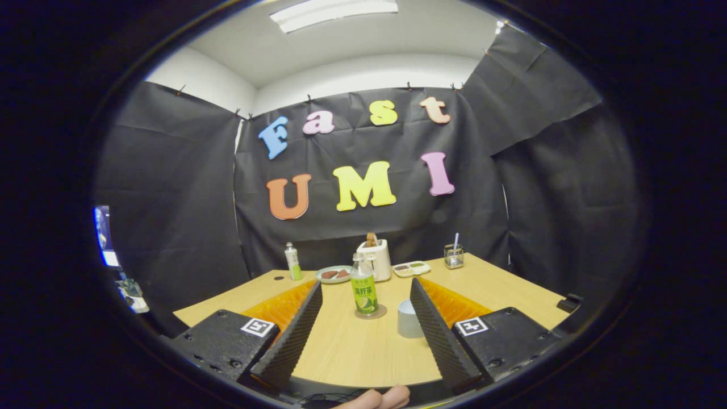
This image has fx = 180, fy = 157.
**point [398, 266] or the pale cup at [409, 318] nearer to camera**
the pale cup at [409, 318]

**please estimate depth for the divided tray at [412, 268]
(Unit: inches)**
approximately 29.3 inches

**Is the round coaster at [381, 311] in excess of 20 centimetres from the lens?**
yep

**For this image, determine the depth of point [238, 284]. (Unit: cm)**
approximately 82.4 centimetres

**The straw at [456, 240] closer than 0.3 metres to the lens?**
nope

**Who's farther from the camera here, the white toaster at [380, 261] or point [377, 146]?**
point [377, 146]

